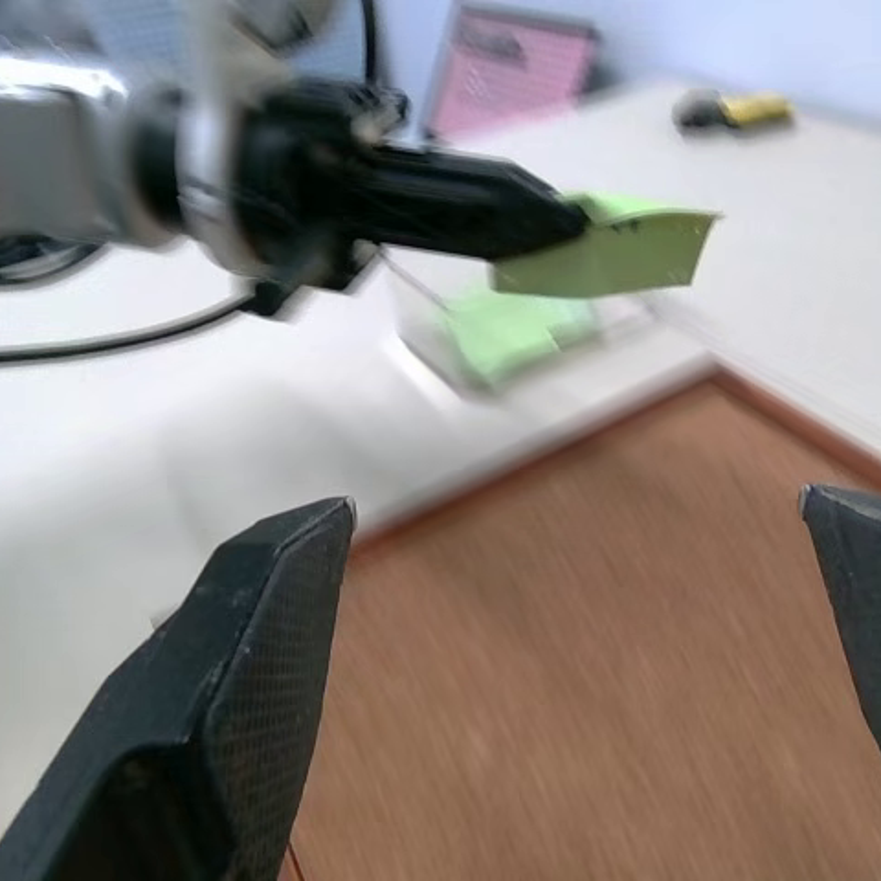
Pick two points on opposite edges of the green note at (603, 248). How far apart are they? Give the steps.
Actual size ≈ 3.0 cm
Endpoints: (601, 295), (607, 194)
Apparent size = √((607 - 601)² + (295 - 194)²) = 101 px
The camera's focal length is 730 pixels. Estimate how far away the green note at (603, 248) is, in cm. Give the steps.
Distance = focal length × actual size / apparent size = 730 × 3.0 / 101 = 21.7 cm
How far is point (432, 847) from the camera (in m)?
0.207
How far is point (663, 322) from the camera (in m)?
0.443
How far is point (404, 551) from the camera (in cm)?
29.8
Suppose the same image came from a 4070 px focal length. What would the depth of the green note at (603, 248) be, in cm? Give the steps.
Distance = focal length × actual size / apparent size = 4070 × 3.0 / 101 = 120.9 cm
